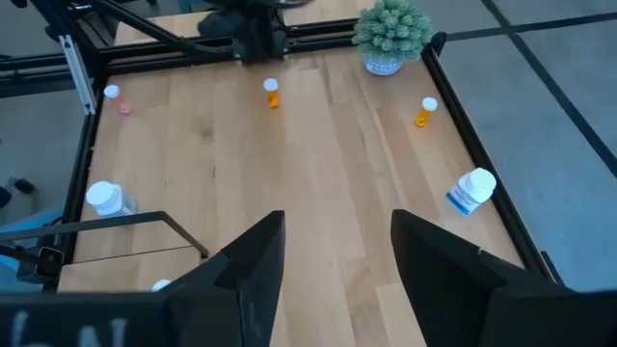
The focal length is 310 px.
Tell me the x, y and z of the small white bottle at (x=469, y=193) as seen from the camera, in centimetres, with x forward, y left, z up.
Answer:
[48.6, -25.4, -3.4]
